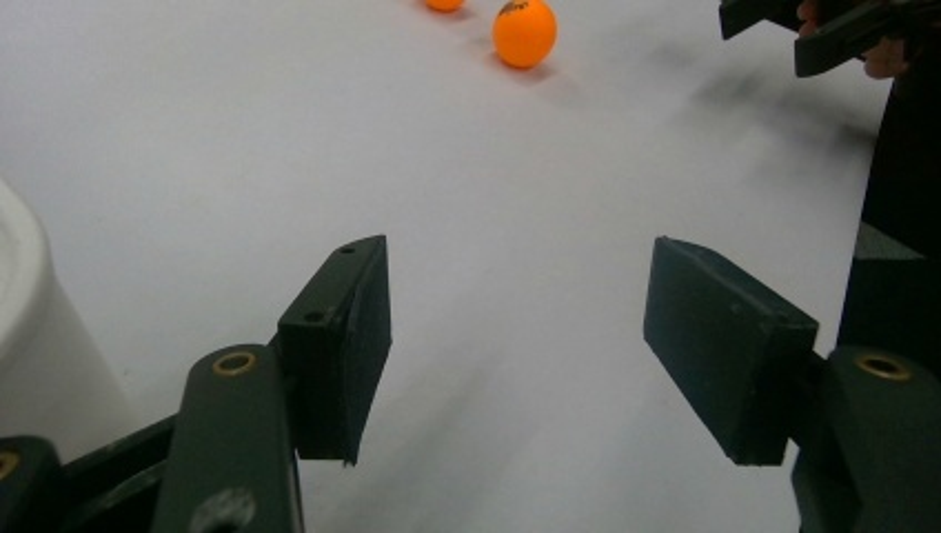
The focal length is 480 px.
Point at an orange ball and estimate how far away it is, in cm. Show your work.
Location: (524, 25)
Edge pixels: (493, 34), (555, 34)
Span in the image = 555 − 493 = 62 px
Real span ≈ 3.8 cm
Depth = focal length × real span ÷ span in the image = 480 × 3.8 ÷ 62 = 29.4 cm
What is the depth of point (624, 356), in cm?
18.3
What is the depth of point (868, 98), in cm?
38.7
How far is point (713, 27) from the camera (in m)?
0.42
